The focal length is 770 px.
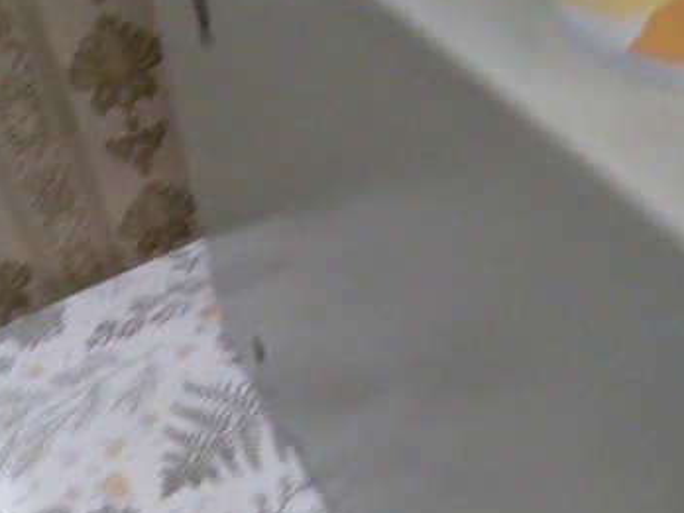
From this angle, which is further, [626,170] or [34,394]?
[34,394]

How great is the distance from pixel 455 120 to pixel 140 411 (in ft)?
1.322

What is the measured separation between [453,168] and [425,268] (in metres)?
0.040

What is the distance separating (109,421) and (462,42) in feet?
1.378

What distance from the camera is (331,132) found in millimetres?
242

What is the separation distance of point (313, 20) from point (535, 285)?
104 mm

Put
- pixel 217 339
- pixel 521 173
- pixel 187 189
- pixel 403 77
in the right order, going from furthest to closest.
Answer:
pixel 187 189
pixel 217 339
pixel 403 77
pixel 521 173

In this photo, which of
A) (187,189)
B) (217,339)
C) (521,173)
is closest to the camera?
(521,173)

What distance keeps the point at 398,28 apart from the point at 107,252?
0.479 meters

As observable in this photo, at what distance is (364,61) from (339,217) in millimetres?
68

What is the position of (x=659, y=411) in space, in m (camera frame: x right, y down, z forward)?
(0.062, 0.030, 0.148)

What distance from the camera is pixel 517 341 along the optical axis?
0.611 feet

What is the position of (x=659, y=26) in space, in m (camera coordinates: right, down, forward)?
(0.063, -0.045, 0.157)

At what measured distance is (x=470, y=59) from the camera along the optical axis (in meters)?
0.167

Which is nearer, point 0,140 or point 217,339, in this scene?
point 0,140

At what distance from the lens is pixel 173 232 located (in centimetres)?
64.4

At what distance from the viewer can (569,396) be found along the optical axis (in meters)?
0.174

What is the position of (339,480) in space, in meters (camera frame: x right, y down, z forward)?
(-0.002, 0.122, 0.408)

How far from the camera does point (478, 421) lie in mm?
222

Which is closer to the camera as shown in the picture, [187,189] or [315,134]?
[315,134]

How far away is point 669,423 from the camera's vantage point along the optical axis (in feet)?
0.478

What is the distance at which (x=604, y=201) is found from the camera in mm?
142

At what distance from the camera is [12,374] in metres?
0.543
